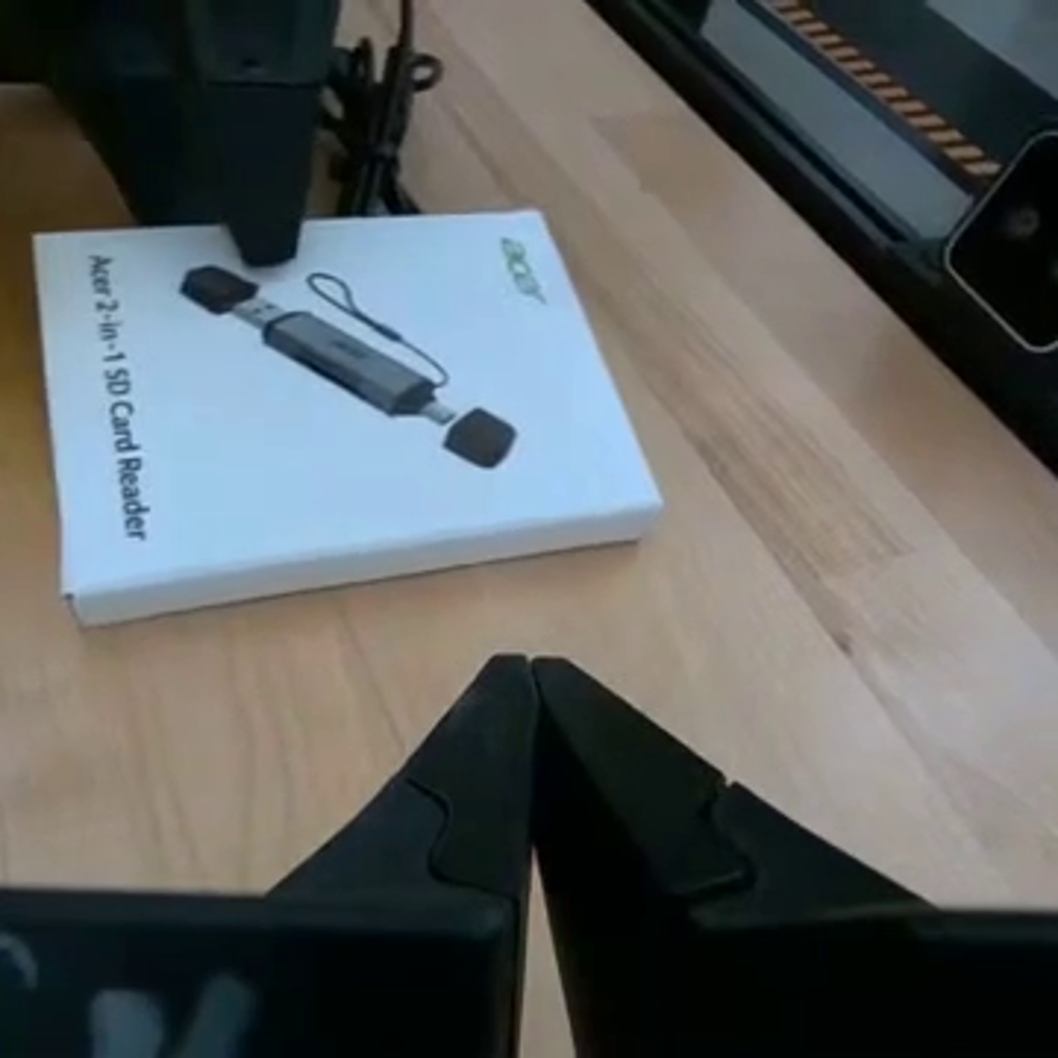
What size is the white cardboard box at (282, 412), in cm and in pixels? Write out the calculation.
True span ≈ 11.5 cm
Opposite edges: (53, 431), (612, 385)
Apparent span = √((612 - 53)² + (431 - 385)²) = 561 px
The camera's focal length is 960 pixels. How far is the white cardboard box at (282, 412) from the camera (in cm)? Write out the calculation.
Distance from the camera = focal length · true span / apparent span = 960 · 11.5 / 561 = 19.7 cm
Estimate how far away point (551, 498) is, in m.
0.192
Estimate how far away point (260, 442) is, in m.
0.185
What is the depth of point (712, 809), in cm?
6.9
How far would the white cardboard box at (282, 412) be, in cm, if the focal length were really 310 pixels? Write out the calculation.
Distance from the camera = focal length · true span / apparent span = 310 · 11.5 / 561 = 6.4 cm
